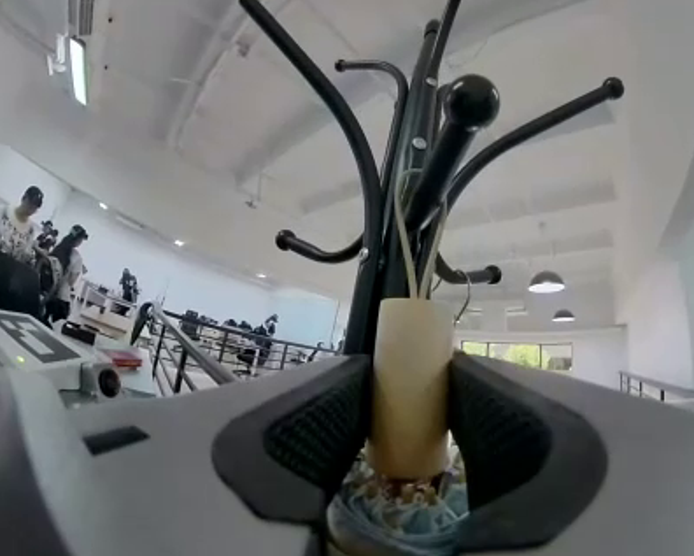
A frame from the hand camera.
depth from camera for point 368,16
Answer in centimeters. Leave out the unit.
154

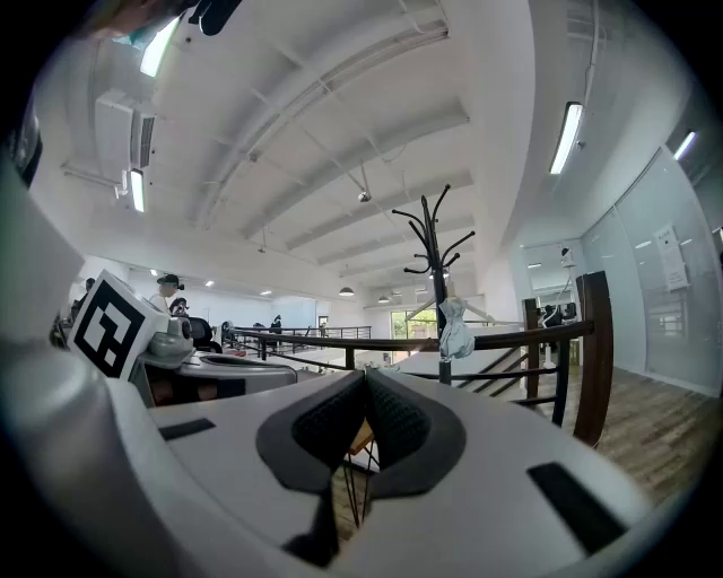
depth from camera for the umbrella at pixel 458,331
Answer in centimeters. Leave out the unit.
54

